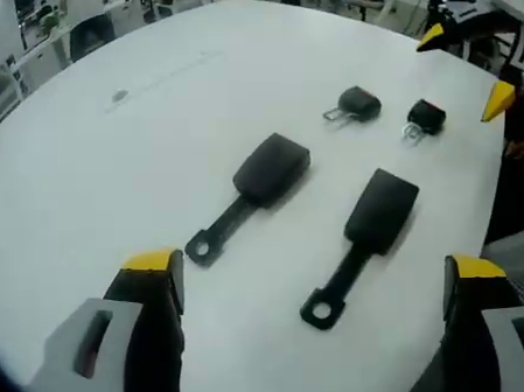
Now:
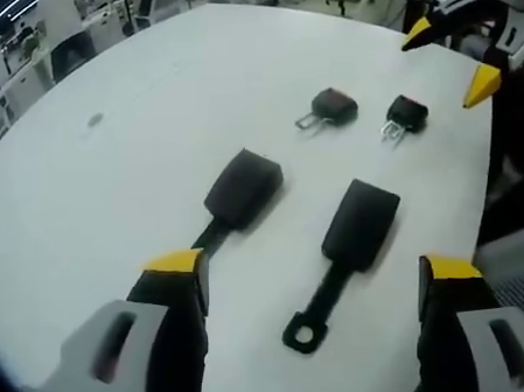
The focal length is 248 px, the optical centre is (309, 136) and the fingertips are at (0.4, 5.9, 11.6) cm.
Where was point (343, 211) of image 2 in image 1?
[366, 197]
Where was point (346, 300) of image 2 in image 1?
[364, 279]
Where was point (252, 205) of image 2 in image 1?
[280, 185]
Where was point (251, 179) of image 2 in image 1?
[282, 160]
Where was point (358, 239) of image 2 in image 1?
[379, 223]
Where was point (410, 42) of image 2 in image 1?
[423, 46]
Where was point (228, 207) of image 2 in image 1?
[257, 185]
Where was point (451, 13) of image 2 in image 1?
[463, 22]
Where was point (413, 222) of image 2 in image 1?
[430, 212]
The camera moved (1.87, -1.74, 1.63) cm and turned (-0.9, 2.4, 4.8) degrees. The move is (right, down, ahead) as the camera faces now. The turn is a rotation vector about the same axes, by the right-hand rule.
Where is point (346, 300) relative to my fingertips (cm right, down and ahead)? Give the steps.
In image 1: (364, 279)
Lens distortion: too large to triangulate
Estimated depth ~ 16.4 cm
Right of the camera ~ 2.9 cm
Down from the camera ~ 13.0 cm
From the fingertips = (right, down, depth) - fingertips = (2.9, 13.0, 16.4) - (0.4, 5.9, 11.6) = (2.5, 7.1, 4.8) cm
Between the fingers? no
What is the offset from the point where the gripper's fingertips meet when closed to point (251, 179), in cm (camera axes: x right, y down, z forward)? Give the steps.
In image 1: (282, 160)
Lens distortion: too large to triangulate
Estimated depth ~ 22.2 cm
Right of the camera ~ -5.4 cm
Down from the camera ~ 4.0 cm
From the fingertips = (right, down, depth) - fingertips = (-5.4, 4.0, 22.2) - (0.4, 5.9, 11.6) = (-5.8, -1.9, 10.6) cm
Between the fingers? no
